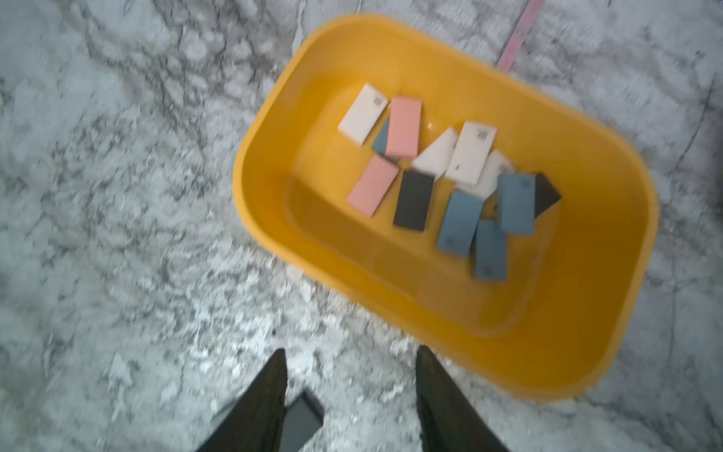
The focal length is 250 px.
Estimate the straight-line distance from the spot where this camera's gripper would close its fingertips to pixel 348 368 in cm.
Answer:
12.1

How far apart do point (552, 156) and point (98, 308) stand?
375 mm

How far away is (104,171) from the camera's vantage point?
0.23 meters

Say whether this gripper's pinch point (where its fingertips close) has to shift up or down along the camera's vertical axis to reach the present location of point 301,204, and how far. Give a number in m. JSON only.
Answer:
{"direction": "up", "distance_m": 0.063}

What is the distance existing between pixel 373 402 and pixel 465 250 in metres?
0.13

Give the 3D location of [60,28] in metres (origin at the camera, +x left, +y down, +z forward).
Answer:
(0.290, -0.177, 0.250)

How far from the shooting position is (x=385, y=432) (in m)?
0.19

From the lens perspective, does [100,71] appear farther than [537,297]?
Yes

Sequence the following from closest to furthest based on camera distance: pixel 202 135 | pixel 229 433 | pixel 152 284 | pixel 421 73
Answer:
pixel 229 433 → pixel 421 73 → pixel 152 284 → pixel 202 135

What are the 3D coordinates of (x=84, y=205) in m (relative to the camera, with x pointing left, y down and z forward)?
(0.235, -0.012, 0.221)

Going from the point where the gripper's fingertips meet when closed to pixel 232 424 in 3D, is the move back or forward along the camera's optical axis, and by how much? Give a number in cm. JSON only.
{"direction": "back", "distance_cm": 3.3}

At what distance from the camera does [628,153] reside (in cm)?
15.4

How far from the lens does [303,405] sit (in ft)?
0.62

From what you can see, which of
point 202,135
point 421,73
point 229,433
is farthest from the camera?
point 202,135

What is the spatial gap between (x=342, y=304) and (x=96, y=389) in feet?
0.66

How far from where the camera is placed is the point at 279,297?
0.21 meters

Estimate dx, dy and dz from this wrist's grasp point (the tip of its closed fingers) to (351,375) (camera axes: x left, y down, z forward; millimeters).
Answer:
(2, 63, 104)

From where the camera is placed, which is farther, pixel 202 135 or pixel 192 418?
pixel 202 135

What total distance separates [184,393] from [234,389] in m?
0.04

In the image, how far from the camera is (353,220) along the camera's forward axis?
0.708ft

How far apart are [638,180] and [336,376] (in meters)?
0.24

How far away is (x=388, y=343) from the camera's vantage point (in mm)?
203

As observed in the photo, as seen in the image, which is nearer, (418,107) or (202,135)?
(418,107)

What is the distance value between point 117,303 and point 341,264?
18.6 centimetres

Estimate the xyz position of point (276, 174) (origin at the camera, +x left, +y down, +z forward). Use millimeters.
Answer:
(61, -34, 204)

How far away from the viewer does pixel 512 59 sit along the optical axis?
0.781 feet

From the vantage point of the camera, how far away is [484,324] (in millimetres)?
203
